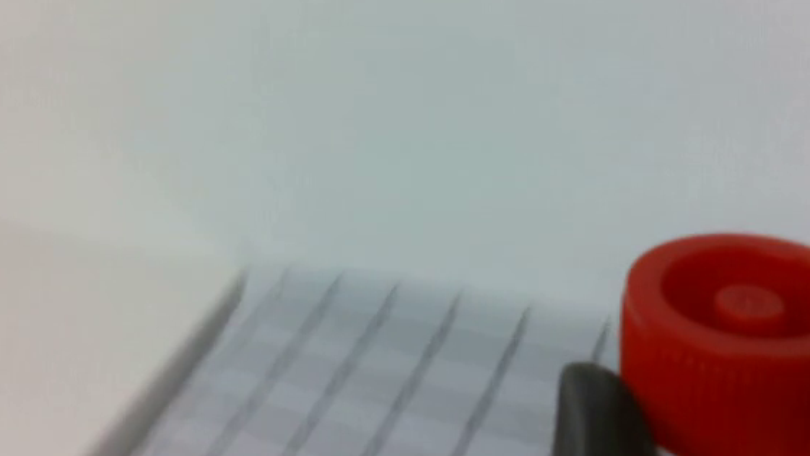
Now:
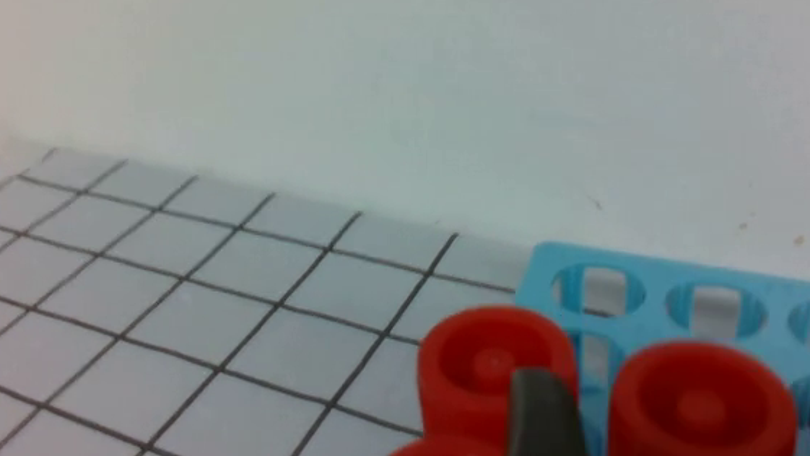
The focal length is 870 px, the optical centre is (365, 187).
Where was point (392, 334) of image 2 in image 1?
hidden
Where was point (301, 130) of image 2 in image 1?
[487, 232]
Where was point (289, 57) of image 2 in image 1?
[470, 185]
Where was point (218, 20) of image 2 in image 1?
[412, 164]
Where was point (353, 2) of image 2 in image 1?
[514, 150]
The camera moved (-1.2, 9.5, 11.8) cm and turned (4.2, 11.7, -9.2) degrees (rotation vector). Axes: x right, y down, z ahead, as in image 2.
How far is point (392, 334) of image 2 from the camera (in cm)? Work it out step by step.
Match in image 1: hidden, so can't triangulate
Depth ≈ 34.3 cm
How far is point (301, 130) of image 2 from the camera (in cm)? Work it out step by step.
Match in image 1: (487, 232)
Lens distortion: small
With the camera's turn undone = (487, 232) rotated by (-4.2, -11.7, 9.2) degrees = (295, 300)
Parallax in y = 300 - 130 = 170 px
Pixels from centre = 300 - 187 = 113 px
Depth = (focal length · move down - pixels from centre · move ahead) / parallax = (870 · 9.5 - 113 · 11.8) / 170 = (8265 - 1333.4) / 170 = 6931.6 / 170 = 40.8 cm
